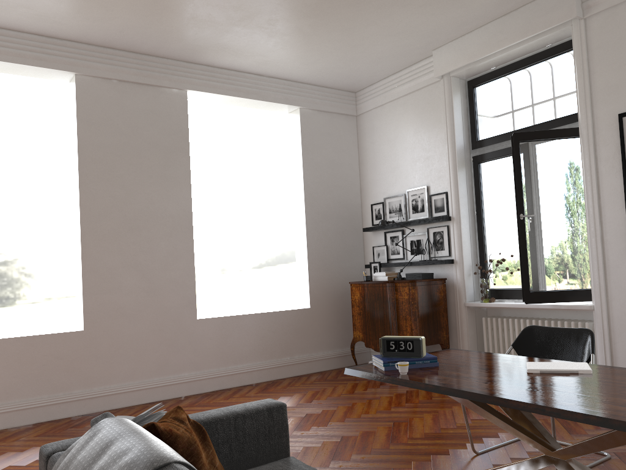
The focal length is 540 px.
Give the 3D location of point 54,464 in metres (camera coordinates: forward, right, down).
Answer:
(2.26, -1.08, 0.90)

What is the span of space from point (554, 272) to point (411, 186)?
91.0 inches

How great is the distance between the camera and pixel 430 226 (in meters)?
6.93

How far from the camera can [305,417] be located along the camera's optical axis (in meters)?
5.14

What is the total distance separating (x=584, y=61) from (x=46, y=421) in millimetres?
6394

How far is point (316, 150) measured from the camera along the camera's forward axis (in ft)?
25.1

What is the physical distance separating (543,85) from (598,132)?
1.04 meters

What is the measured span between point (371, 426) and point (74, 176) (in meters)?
4.16

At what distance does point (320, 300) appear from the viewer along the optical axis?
296 inches

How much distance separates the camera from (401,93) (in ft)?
23.8

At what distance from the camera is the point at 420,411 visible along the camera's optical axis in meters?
5.11

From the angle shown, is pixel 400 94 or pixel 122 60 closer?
pixel 122 60

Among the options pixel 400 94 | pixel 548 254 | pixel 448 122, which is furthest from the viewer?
pixel 400 94

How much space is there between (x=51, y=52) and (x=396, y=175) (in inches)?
173

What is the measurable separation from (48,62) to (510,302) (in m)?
5.68

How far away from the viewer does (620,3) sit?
4947 mm

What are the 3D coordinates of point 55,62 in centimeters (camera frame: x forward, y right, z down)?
(575, -274, -195)

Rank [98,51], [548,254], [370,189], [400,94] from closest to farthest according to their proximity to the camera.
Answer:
[548,254], [98,51], [400,94], [370,189]

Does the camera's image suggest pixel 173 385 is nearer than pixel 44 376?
No

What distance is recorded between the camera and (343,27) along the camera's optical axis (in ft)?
19.3

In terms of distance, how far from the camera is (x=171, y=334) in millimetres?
6304

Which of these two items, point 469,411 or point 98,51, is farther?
point 98,51

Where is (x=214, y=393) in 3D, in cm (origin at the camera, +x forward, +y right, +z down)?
(638, -116, 173)
